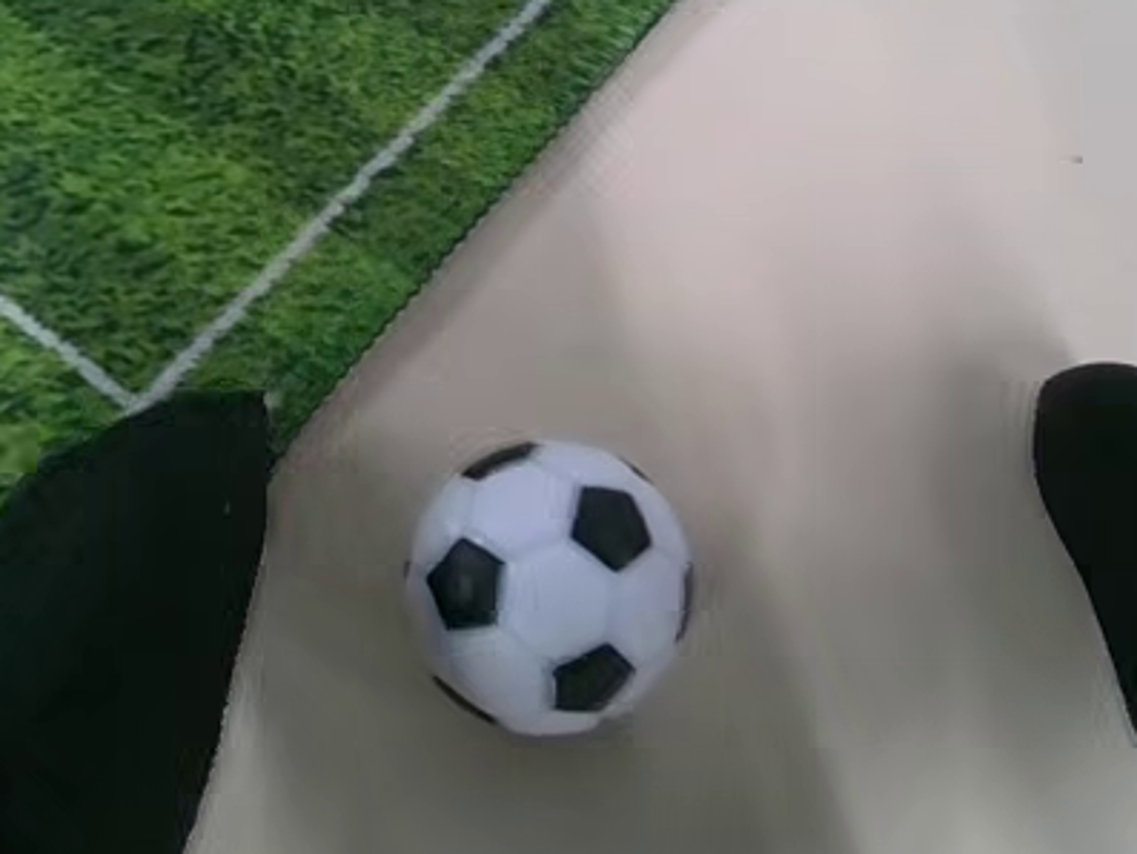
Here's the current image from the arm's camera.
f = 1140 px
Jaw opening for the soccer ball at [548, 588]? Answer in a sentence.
It's about 0.022 meters across.
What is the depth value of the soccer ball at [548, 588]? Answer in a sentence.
I'd estimate 0.085 meters.
